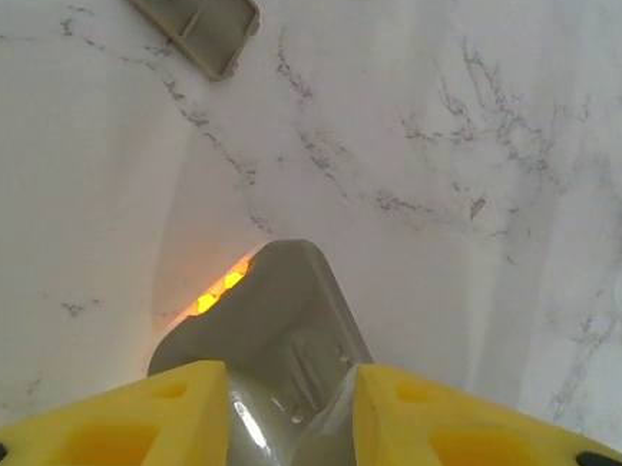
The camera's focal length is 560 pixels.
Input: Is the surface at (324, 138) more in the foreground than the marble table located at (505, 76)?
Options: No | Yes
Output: Yes
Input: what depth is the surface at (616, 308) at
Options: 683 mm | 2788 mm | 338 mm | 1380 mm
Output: 338 mm
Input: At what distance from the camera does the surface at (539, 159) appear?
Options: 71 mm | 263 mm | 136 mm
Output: 263 mm
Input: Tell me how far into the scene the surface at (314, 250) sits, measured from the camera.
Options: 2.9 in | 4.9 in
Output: 4.9 in
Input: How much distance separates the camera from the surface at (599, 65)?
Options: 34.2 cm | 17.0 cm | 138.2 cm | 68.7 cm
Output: 34.2 cm
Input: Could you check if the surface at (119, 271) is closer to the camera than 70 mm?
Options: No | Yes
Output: No
